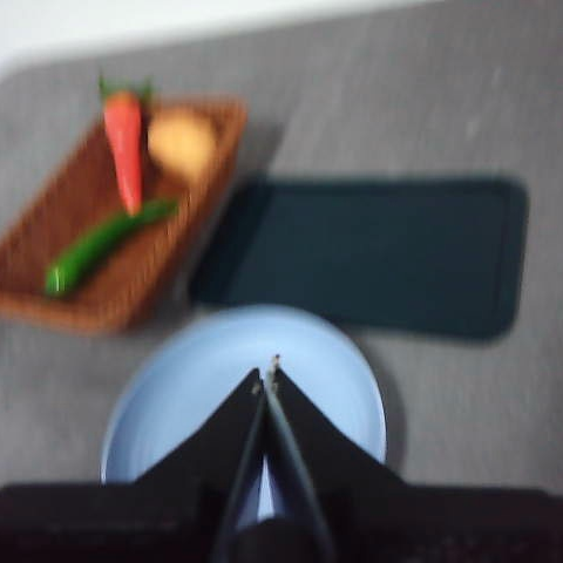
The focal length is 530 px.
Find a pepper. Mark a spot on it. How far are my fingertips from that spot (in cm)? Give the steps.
Where the fingertips would meet: pixel (270, 406), depth ≈ 12.3 cm
Pepper: pixel (106, 245), depth ≈ 51.4 cm
Forward = object depth − fingertip depth = 51.4 − 12.3 = 39.1 cm
Right of the fingertips ≈ -15.6 cm
Down from the fingertips ≈ -6.3 cm
Total distance = √(forward² + right² + down²) = √(39.1² + (-15.6)² + (-6.3)²) = 42.6 cm
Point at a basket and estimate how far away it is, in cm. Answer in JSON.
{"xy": [24, 276], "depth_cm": 51.8}
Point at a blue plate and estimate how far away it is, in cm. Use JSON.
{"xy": [188, 388], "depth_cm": 42.1}
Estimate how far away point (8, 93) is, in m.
0.87
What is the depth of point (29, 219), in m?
0.52
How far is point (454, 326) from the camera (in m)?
0.38
